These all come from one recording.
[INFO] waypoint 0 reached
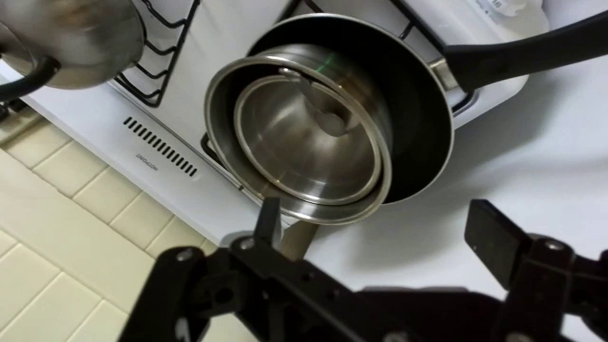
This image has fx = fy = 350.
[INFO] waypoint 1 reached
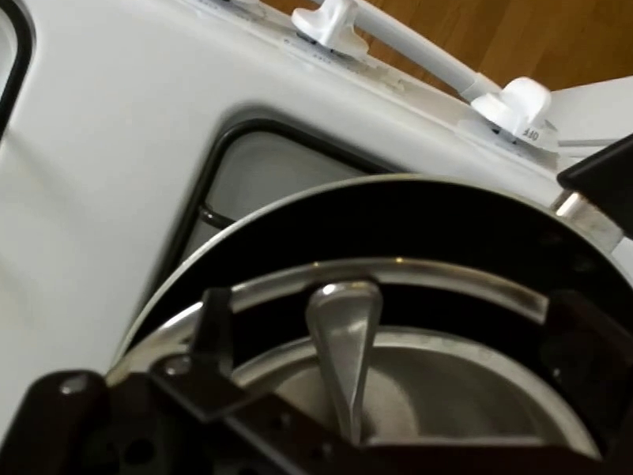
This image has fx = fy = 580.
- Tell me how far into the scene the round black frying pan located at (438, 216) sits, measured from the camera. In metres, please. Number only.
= 0.247
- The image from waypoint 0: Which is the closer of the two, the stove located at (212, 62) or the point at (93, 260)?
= stove located at (212, 62)
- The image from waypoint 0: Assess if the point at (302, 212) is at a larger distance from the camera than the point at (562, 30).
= yes
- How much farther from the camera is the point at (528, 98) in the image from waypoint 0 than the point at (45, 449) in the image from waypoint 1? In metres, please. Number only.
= 0.406
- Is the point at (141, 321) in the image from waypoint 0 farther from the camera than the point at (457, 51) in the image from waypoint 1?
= no
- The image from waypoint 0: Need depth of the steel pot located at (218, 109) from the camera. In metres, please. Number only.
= 0.393
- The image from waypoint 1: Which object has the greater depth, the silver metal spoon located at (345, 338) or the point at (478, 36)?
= point at (478, 36)
